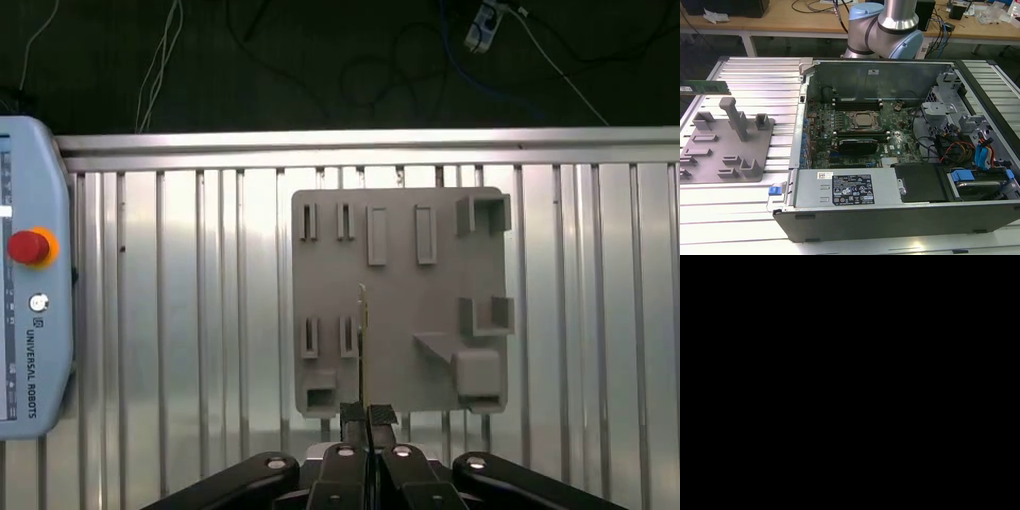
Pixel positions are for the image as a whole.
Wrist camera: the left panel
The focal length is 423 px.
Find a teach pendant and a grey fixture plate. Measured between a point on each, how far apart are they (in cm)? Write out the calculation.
Teach pendant: pixel (32, 276), depth ≈ 38.0 cm
Grey fixture plate: pixel (409, 303), depth ≈ 41.0 cm
Offset in the image plane ≈ 34.9 cm
Depth offset = 41.0 - 38.0 = 3.0 cm
Straight-line distance = √(offset in the image plane² + depth offset²) = √(34.9² + 3.0²) = 35.0 cm
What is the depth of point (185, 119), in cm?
125.7
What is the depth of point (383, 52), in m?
1.267
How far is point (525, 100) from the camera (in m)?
1.270
